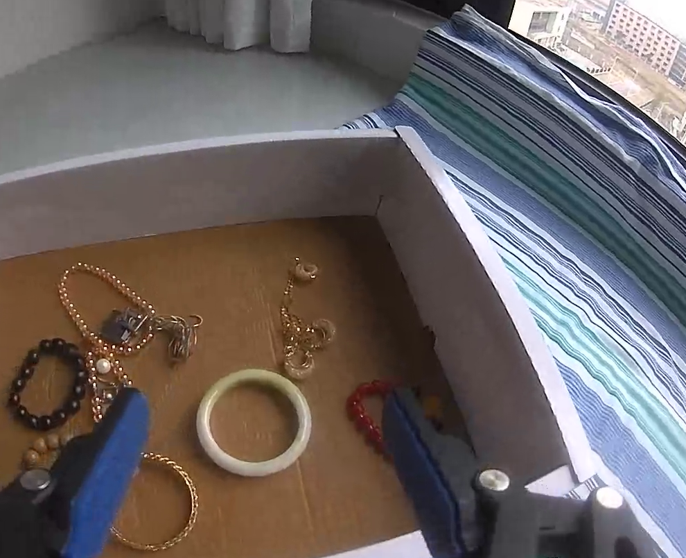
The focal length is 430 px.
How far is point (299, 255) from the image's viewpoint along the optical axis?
39.0cm

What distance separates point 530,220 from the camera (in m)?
0.490

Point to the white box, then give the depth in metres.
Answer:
[145, 189], 0.326 metres

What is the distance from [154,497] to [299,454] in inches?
4.13

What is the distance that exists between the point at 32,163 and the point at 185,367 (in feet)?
1.219

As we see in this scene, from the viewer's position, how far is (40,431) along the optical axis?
24.4 centimetres

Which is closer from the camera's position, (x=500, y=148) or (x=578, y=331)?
(x=578, y=331)

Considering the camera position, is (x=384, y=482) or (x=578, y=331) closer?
(x=384, y=482)

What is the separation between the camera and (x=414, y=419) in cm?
10.4

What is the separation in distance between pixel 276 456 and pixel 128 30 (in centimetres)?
88.0

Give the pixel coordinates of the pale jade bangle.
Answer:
[254,423]

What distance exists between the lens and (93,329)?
306 mm

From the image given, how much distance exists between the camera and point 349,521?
25.8 cm

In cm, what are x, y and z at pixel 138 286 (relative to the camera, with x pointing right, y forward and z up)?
(-17.5, 33.8, -0.7)

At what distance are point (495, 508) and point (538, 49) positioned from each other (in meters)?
0.700

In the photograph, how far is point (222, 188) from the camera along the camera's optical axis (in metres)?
0.355

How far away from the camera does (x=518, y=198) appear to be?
0.511 meters

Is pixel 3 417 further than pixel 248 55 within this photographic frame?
No

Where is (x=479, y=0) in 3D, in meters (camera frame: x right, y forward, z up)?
(0.248, 0.570, 0.450)
